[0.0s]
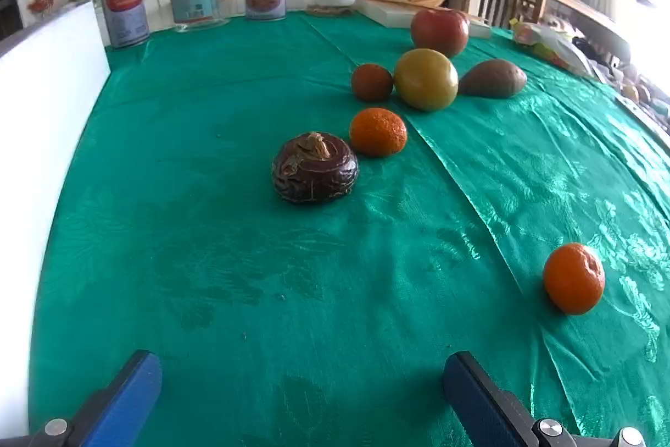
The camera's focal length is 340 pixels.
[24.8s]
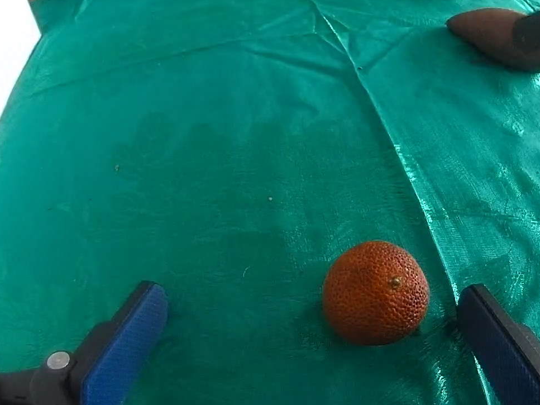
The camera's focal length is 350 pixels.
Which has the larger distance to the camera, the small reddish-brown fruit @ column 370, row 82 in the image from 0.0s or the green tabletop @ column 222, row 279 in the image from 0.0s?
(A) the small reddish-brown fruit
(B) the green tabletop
A
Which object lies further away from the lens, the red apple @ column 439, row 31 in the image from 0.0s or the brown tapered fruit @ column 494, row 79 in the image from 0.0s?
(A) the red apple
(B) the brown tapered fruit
A
